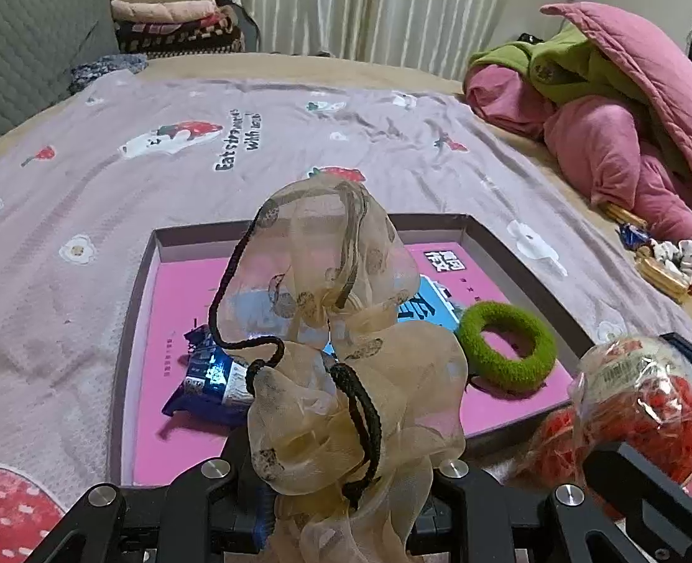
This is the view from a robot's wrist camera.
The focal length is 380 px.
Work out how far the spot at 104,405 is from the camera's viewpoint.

18.9 centimetres

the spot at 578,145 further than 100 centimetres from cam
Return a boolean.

false

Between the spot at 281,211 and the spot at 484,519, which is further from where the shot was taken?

the spot at 281,211

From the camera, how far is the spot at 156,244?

29.6 centimetres

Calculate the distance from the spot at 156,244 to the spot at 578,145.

72.2 centimetres

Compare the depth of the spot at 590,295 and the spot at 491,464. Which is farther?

the spot at 590,295

